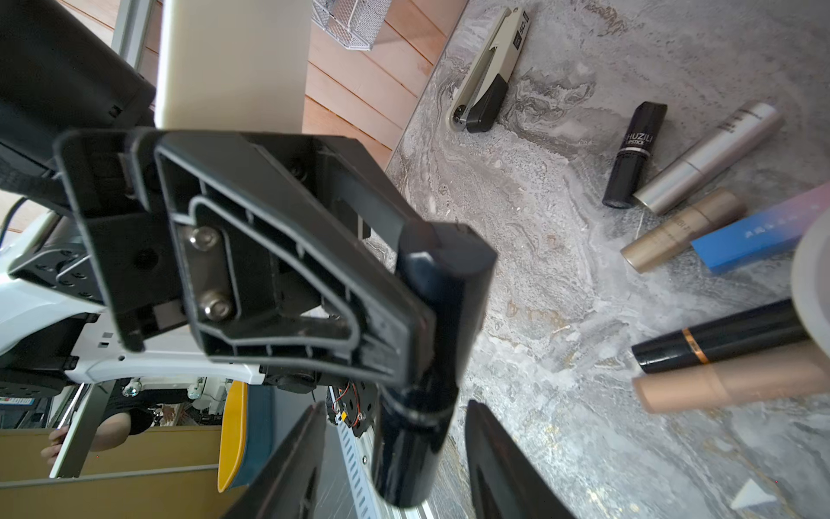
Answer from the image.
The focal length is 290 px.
Can you confirm the silver tube at pixel (742, 139) lies to the right of the end effector? Reply YES or NO. YES
In this picture, how far from the camera is the beige tube at pixel (736, 388)? A rough figure will do. 6 inches
Does reaching the beige tube at pixel (736, 388) mean moving the hand left or right? right
What is the depth gap between the gripper fingertips and the silver tube at pixel (742, 139), along the approach direction only? A rough figure will do. 5 inches
In the gripper's own coordinates, how far up or down is the silver tube at pixel (742, 139) from its approach axis? A rough figure will do. up 3 inches
